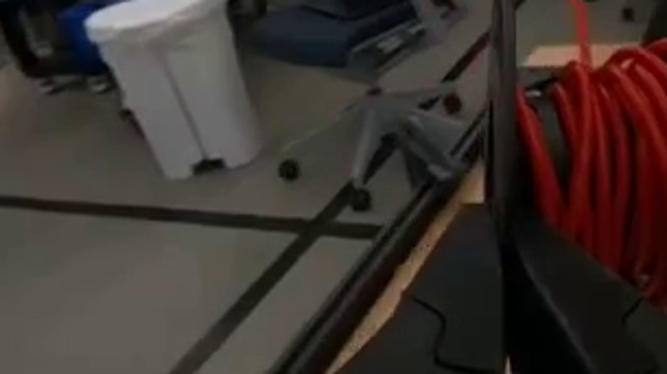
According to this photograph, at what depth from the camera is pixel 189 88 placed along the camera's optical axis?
8.187ft

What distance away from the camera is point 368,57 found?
6.650ft

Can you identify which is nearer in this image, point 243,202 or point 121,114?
point 243,202

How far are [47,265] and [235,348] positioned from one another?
926 millimetres

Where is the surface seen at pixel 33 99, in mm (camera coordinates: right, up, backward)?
(-1588, 483, -4078)

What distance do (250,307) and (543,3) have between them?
2152 millimetres

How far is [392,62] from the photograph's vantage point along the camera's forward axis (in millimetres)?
2088

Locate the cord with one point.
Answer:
(622, 160)

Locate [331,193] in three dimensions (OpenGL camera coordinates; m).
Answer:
(0.001, -0.018, -2.251)

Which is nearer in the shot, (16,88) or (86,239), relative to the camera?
(86,239)

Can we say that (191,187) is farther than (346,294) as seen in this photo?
Yes

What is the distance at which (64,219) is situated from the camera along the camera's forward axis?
266.9 cm

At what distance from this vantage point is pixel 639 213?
11.6cm

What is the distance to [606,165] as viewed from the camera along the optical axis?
0.114 meters

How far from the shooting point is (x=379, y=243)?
0.493m

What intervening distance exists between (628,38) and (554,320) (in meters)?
2.836

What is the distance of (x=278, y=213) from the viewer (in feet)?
7.404

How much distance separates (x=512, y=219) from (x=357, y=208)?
201.3cm
